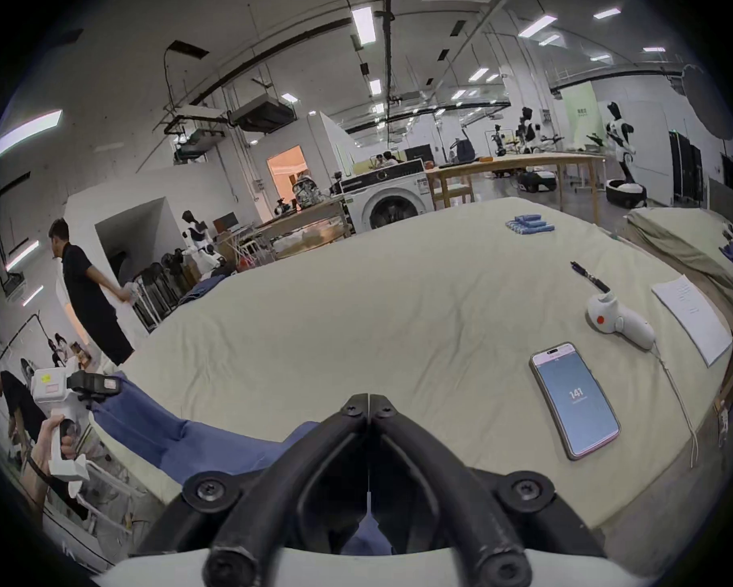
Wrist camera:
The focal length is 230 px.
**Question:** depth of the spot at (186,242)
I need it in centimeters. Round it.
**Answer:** Roughly 315 cm

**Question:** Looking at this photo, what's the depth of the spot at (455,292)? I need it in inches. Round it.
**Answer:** Roughly 18 in

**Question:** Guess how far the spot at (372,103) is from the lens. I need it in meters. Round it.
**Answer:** Roughly 6.32 m

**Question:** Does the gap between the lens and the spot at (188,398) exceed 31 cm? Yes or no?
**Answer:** Yes

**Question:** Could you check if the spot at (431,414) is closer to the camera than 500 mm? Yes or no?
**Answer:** Yes

